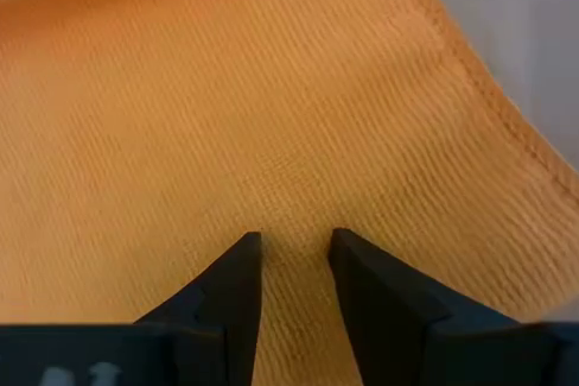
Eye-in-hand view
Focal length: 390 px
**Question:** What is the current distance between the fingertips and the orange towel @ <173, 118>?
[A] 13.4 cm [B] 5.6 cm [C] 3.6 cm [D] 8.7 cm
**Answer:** B

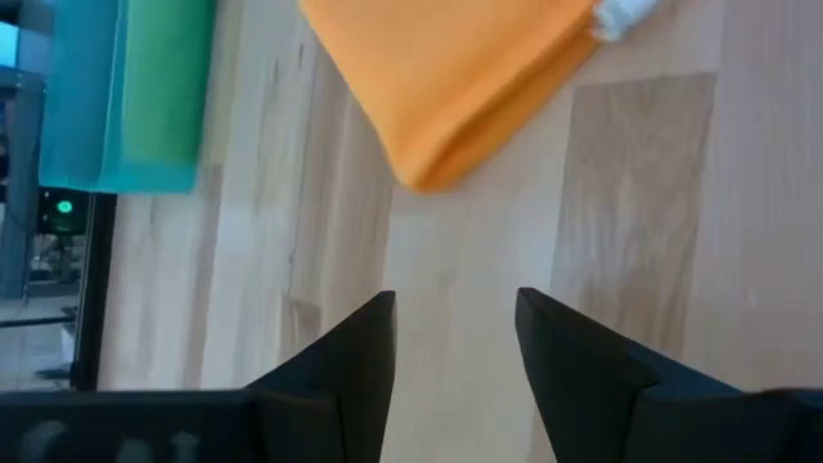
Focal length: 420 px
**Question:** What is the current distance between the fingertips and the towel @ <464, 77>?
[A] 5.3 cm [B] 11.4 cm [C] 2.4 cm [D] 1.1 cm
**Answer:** B

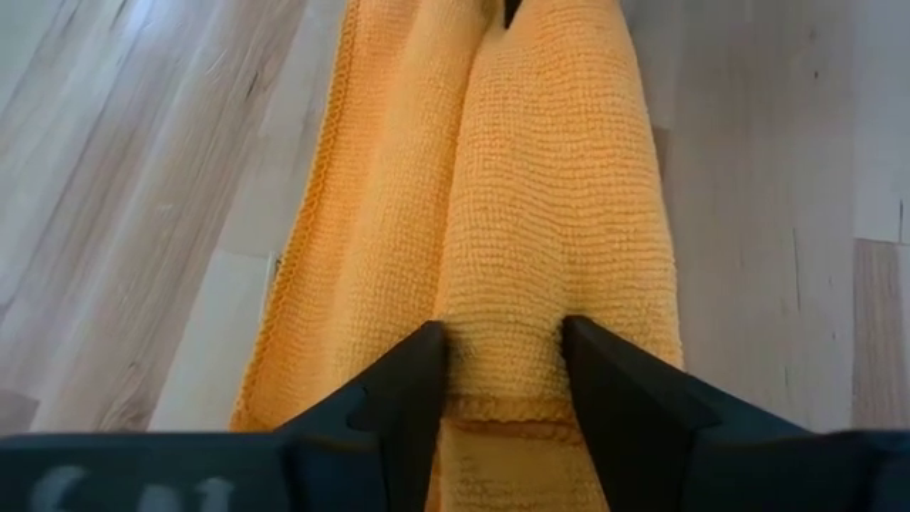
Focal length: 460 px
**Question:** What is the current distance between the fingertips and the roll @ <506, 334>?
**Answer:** 0.8 cm

